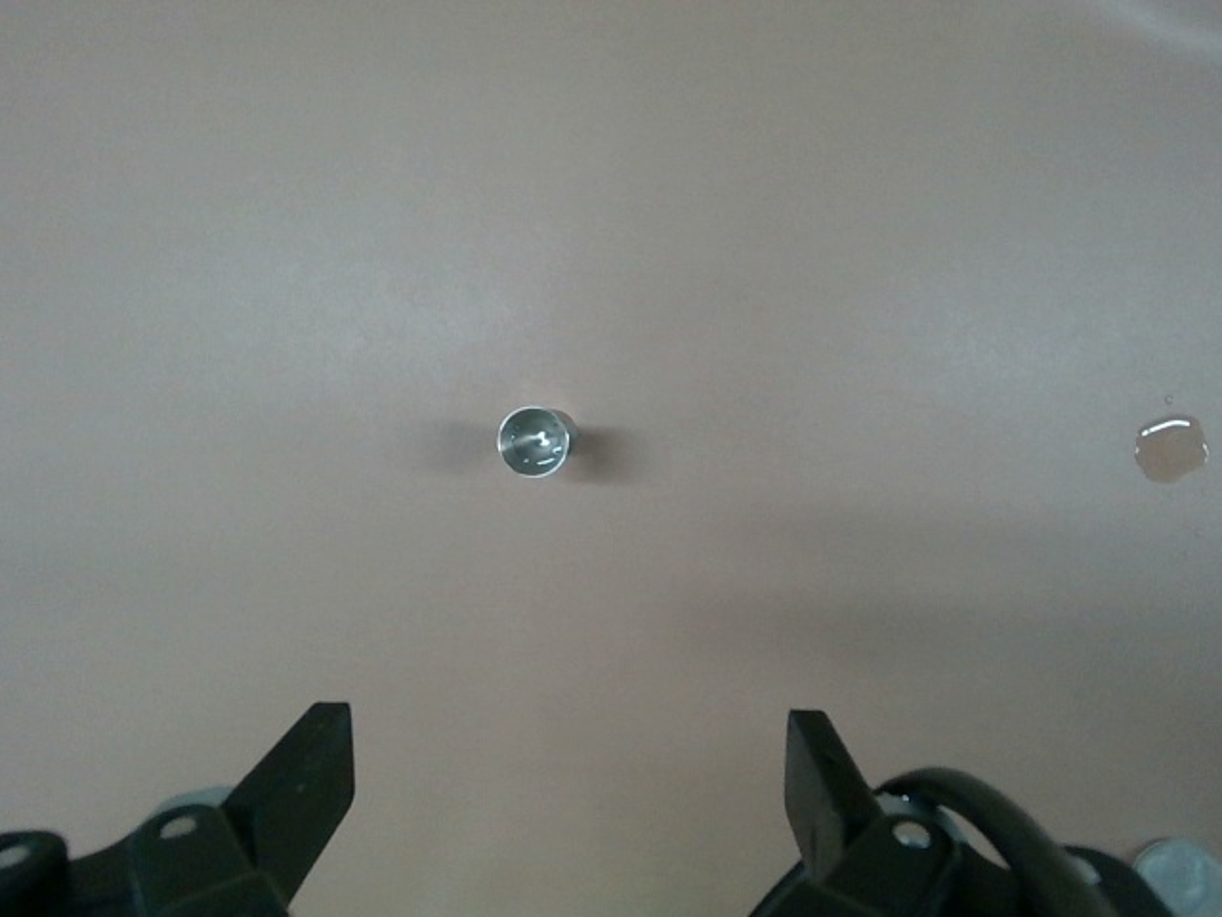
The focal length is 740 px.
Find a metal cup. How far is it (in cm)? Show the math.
Position in the image: (537, 444)
Endpoints: (499, 429), (569, 452)
Size in pixels = √((569 − 499)² + (452 − 429)²) = 74 px
True size ≈ 5.6 cm
Distance from the camera = focal length × true size ÷ size in pixels = 740 × 5.6 ÷ 74 = 56.0 cm
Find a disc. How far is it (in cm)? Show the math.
Position in the image: (1169, 447)
Endpoints: (1156, 419), (1185, 477)
Size in pixels = √((1185 − 1156)² + (477 − 419)²) = 65 px
True size ≈ 5.5 cm
Distance from the camera = focal length × true size ÷ size in pixels = 740 × 5.5 ÷ 65 = 62.6 cm
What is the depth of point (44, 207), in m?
0.60
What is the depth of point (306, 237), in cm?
59.7
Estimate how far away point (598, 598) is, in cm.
62.4
